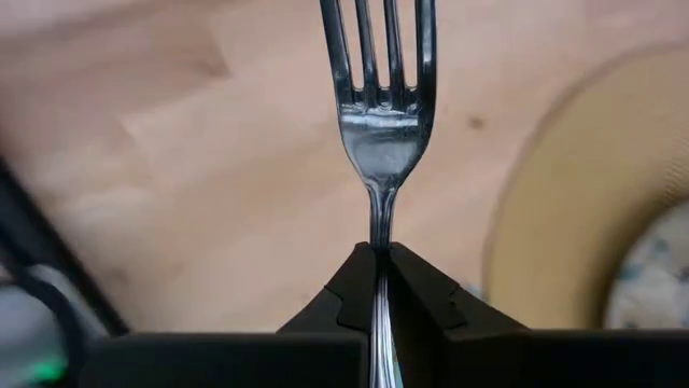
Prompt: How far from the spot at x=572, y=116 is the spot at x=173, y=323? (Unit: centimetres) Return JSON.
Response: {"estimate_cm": 33.9}

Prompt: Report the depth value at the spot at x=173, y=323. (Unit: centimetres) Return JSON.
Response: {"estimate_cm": 22.6}

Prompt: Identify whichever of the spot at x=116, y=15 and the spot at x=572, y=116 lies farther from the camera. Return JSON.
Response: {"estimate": "spot at x=572, y=116"}

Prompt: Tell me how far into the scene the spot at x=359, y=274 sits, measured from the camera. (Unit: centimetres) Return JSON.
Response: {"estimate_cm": 8.0}

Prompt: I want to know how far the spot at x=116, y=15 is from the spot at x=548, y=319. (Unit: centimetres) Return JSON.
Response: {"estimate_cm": 40.3}

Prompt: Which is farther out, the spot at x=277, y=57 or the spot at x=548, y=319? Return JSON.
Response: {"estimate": "spot at x=548, y=319"}

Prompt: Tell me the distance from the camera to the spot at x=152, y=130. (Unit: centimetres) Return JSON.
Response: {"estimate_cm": 20.1}

